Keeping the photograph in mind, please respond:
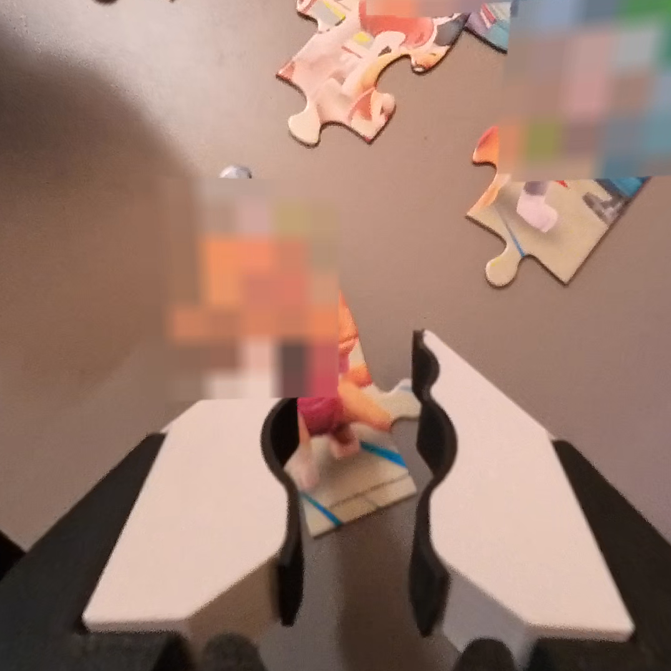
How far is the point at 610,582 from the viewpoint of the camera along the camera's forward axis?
0.063 meters

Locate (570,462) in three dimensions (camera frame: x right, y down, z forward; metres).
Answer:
(0.041, 0.023, 0.084)

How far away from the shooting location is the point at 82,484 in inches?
6.89

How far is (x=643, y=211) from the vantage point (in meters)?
0.183

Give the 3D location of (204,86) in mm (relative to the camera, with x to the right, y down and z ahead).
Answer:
(-48, -91, 199)

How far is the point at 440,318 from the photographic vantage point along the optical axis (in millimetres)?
180

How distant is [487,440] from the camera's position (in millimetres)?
89

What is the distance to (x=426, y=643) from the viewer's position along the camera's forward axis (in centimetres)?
16.0

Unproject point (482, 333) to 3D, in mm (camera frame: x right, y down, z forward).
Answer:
(53, 1, 179)

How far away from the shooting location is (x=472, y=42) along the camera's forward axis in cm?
19.8

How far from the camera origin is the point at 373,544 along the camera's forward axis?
167 millimetres

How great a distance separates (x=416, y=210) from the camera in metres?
0.188
